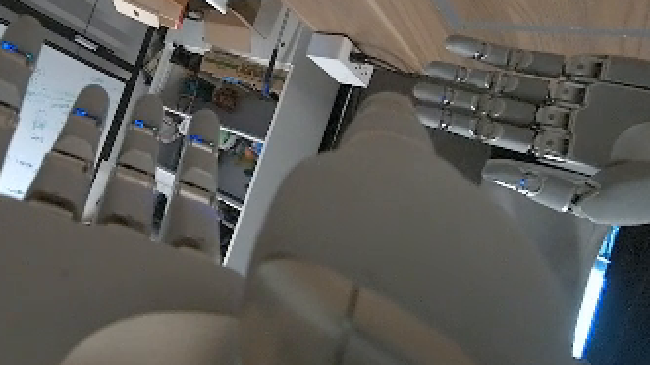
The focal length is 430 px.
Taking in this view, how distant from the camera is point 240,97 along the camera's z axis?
2.399 meters

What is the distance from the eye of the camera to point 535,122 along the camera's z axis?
0.416m

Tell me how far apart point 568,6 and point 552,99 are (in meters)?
0.198

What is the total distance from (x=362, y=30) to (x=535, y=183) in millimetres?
459

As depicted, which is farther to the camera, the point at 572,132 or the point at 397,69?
the point at 397,69

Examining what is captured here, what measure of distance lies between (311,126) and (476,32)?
29.36 inches

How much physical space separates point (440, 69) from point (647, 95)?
0.451ft

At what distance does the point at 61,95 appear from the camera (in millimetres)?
1781

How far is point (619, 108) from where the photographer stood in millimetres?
401

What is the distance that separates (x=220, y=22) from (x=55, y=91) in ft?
2.736

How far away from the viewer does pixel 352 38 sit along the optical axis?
826 mm

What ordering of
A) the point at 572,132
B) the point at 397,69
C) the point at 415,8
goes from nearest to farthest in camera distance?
the point at 572,132 < the point at 415,8 < the point at 397,69

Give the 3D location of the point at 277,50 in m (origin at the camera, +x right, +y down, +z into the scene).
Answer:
(-0.208, -0.545, 1.912)

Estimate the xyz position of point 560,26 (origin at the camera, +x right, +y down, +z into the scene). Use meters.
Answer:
(0.270, -0.177, 0.603)

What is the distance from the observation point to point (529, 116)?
0.416 m

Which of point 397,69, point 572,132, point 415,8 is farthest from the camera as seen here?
point 397,69

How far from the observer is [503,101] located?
419 mm

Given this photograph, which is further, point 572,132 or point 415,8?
point 415,8

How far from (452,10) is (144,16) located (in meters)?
0.928

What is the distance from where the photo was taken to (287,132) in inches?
50.83

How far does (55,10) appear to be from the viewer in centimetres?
167.6

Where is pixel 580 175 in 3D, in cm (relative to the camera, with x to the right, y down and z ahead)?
(18.7, -0.9, 40.6)
